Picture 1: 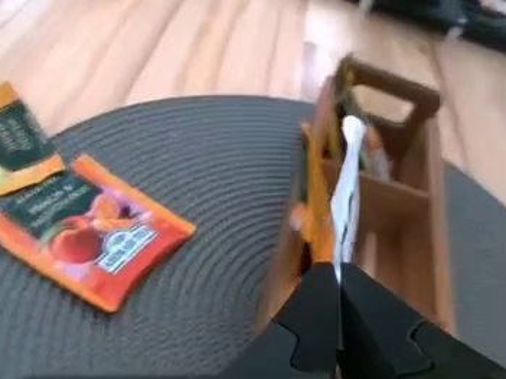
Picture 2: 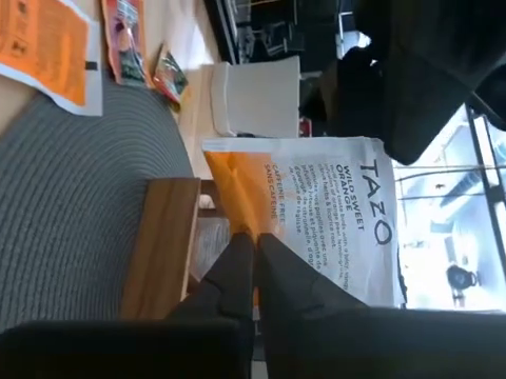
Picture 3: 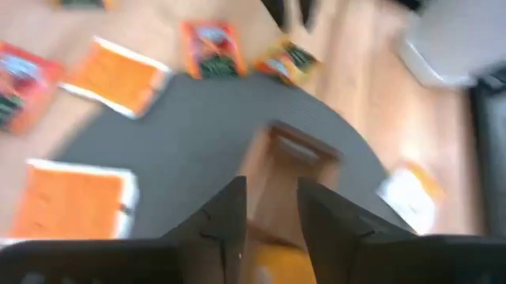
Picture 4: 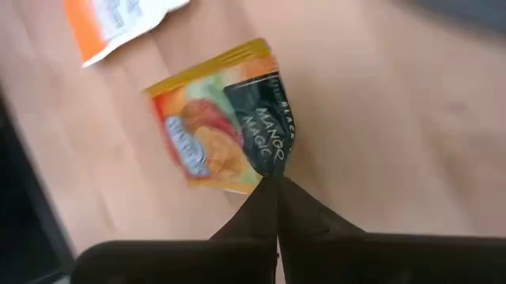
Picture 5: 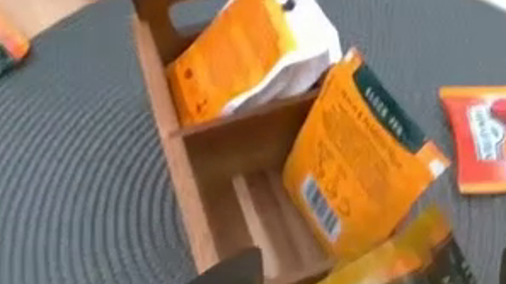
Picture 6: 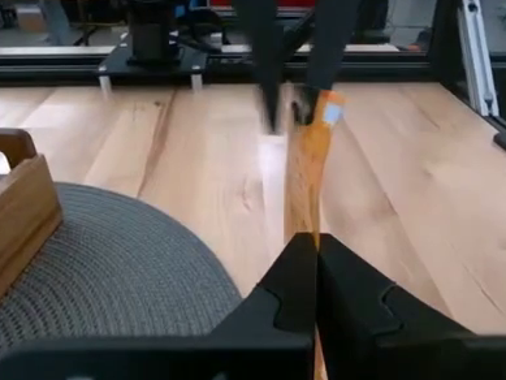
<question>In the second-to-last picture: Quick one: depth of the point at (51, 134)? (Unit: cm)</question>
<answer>About 30.7 cm</answer>
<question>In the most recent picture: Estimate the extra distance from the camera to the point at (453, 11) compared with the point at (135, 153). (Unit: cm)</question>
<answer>About 11.1 cm</answer>
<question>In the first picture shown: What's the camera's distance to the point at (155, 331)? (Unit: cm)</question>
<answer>About 20.8 cm</answer>
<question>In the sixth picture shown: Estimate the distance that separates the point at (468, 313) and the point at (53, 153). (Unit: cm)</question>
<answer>About 33.6 cm</answer>
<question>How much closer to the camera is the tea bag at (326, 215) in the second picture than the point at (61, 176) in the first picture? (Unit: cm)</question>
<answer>12.4 cm</answer>
